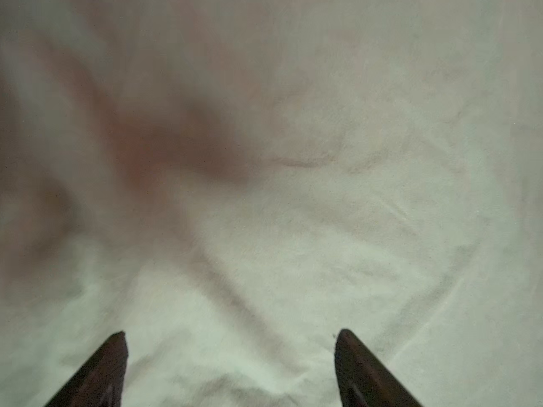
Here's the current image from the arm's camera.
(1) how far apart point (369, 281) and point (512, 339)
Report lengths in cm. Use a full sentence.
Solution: The real-world distance between point (369, 281) and point (512, 339) is approximately 18.2 centimeters.
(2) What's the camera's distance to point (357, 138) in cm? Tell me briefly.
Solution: The distance between the lens and point (357, 138) is 17.0 centimeters.
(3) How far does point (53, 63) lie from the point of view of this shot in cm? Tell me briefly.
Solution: The picture puts point (53, 63) at a depth of 9.9 centimeters.
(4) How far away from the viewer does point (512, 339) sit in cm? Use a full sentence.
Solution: From the viewpoint of this photo, point (512, 339) is 29.0 centimeters away.
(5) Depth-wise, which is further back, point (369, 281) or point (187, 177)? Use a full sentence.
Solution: Seen from the camera, of point (369, 281) and point (187, 177) the further one is point (369, 281).
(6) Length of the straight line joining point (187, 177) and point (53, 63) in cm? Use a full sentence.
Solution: The real-world distance between point (187, 177) and point (53, 63) is approximately 7.0 centimeters.
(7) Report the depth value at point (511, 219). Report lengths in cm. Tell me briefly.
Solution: The picture puts point (511, 219) at a depth of 24.9 centimeters.
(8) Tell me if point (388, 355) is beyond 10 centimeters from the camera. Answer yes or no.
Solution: yes
